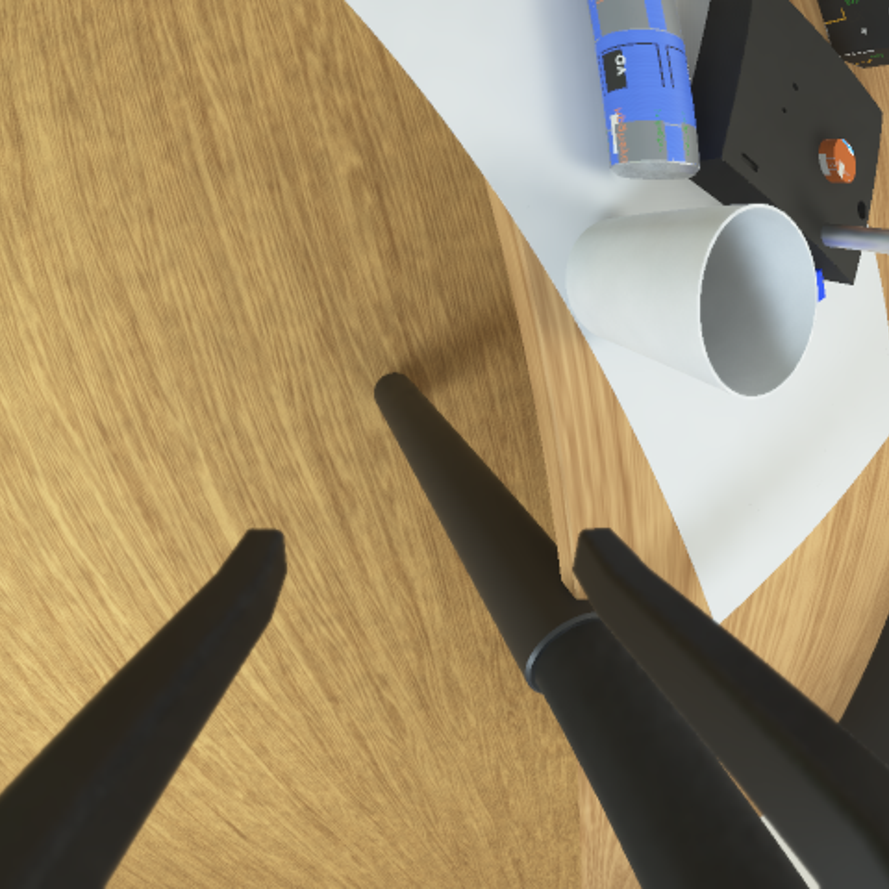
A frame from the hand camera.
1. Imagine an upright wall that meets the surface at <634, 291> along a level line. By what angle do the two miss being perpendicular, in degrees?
88
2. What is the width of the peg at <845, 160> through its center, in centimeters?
3
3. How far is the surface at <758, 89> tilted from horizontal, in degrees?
0
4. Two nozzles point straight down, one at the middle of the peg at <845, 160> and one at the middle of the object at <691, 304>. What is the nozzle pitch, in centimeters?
19
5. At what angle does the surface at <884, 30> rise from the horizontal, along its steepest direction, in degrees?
90
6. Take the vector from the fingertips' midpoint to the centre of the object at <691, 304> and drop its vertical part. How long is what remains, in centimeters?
17
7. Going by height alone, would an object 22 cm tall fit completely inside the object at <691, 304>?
No.
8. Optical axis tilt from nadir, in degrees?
26
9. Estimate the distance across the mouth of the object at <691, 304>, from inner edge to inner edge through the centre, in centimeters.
8
